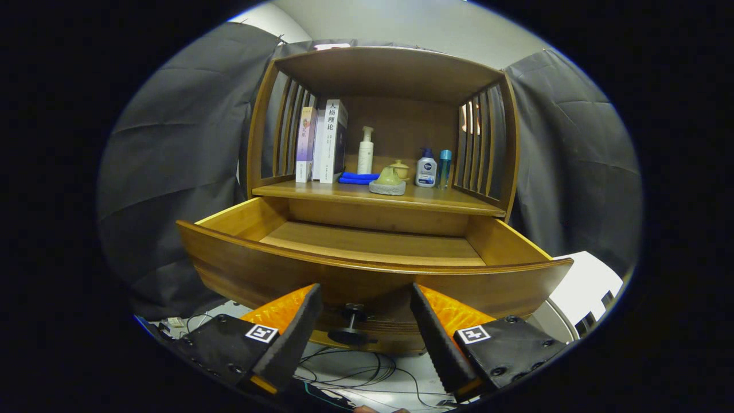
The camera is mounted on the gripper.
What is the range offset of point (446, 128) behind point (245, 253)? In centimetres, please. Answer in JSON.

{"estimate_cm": 43.4}

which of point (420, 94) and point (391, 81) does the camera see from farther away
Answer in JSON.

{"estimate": "point (420, 94)"}

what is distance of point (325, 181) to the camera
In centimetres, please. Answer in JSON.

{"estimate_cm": 46.7}

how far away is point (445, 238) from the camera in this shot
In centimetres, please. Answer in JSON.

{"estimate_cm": 44.8}

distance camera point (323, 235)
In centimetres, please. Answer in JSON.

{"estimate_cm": 41.0}

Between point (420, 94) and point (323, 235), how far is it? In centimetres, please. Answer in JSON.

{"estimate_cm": 59.3}

